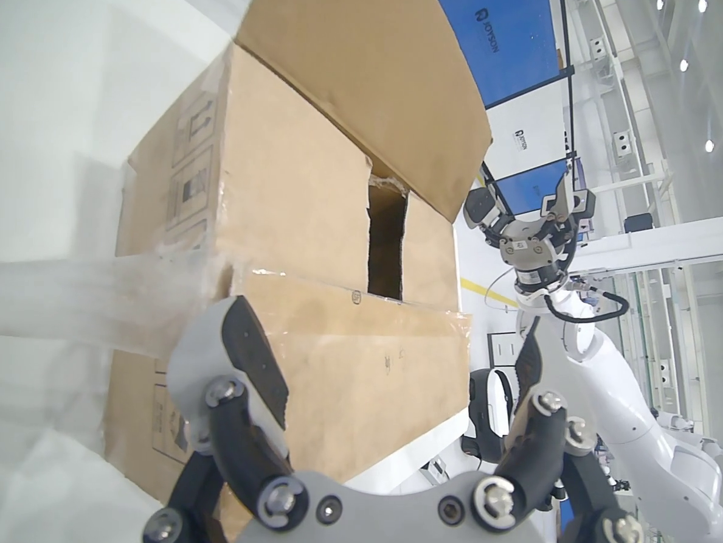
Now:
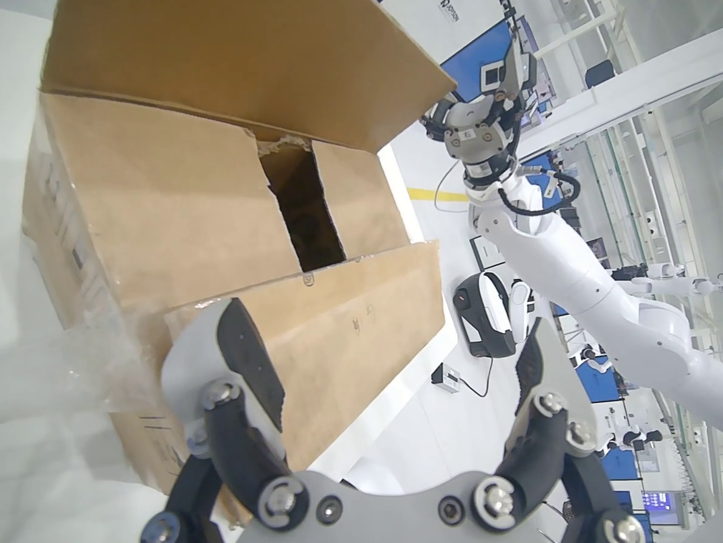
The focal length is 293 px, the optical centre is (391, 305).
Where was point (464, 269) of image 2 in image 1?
[476, 361]
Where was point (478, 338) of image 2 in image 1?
[473, 434]
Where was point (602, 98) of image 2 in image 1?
[637, 244]
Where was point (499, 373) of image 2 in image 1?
hidden
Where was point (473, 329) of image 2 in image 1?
[471, 423]
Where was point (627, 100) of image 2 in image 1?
[660, 251]
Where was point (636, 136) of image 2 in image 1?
[663, 285]
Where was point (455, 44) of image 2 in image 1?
[516, 166]
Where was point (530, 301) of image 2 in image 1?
hidden
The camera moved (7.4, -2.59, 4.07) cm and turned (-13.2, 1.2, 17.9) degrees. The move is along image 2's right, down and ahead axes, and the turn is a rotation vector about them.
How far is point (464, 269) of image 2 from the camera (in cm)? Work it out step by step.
Match in image 1: (476, 361)
Lens distortion: small
Without the rotation = (476, 361) rotated by (13.2, -1.2, -17.9) degrees = (471, 266)
Parallax in x = 471 - 464 = 7 px, too small to triangulate
Depth ≈ 286.0 cm
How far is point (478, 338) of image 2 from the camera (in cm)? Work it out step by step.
Match in image 1: (473, 434)
Lens distortion: small
Without the rotation = (473, 434) rotated by (13.2, -1.2, -17.9) degrees = (485, 332)
Parallax in x = 485 - 478 = 7 px, too small to triangulate
Depth ≈ 240.3 cm
